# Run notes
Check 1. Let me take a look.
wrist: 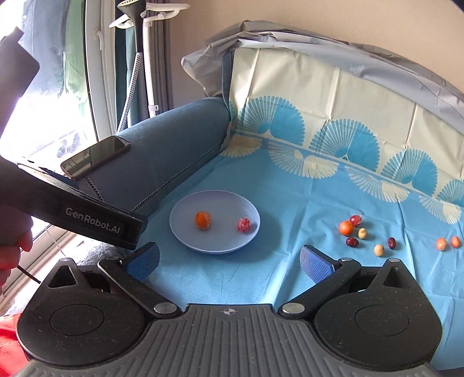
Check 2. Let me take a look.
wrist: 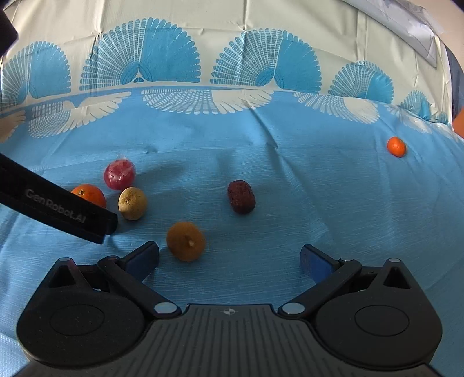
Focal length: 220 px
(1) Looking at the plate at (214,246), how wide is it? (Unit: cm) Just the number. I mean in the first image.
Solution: 20.0
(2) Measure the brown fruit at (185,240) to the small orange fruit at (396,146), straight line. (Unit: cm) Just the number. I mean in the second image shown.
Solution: 35.8
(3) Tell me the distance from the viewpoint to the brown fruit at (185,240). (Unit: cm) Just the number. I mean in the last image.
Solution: 13.8
